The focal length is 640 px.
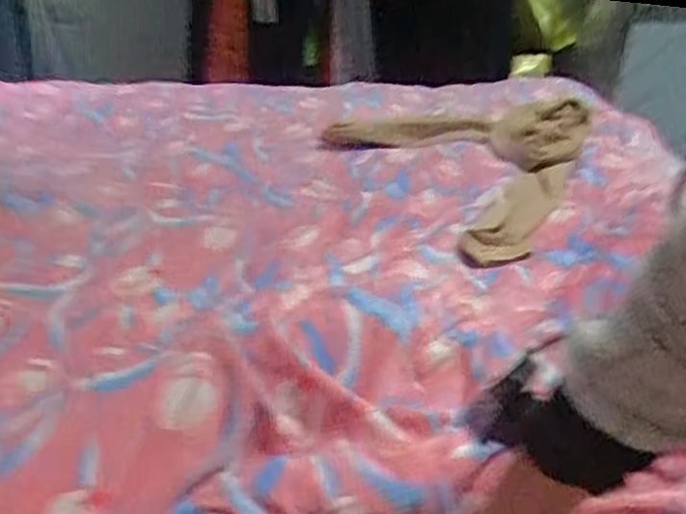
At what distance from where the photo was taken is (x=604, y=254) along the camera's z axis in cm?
90.9

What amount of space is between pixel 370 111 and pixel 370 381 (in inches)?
32.10

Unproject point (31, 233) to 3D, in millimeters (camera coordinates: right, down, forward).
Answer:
(-545, -40, 1122)

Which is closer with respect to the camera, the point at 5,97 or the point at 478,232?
the point at 478,232

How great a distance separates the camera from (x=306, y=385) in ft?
2.199

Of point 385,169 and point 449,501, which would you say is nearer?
point 449,501

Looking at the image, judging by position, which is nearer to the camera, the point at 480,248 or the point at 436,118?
the point at 480,248

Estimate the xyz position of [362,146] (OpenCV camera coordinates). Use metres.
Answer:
(0.039, -0.225, 1.304)

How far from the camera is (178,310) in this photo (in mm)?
826

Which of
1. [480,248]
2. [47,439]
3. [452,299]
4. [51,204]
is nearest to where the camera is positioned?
[47,439]

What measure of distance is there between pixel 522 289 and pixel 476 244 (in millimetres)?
127

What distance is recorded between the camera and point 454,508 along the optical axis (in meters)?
0.611

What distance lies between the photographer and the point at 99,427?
0.593 m

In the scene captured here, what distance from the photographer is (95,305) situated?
86.3 centimetres

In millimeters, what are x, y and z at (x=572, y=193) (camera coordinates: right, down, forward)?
(418, -116, 1167)

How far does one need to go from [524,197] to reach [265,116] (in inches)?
23.26

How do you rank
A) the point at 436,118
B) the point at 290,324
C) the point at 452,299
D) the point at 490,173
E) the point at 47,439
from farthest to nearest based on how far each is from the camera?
the point at 436,118, the point at 490,173, the point at 452,299, the point at 290,324, the point at 47,439

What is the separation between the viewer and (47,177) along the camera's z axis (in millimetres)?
1189

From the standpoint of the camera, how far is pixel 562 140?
131.3cm

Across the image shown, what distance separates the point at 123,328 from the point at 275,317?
212 mm

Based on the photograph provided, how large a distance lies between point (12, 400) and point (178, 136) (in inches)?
30.84

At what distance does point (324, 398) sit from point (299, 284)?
174mm

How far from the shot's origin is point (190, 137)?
1.407 m
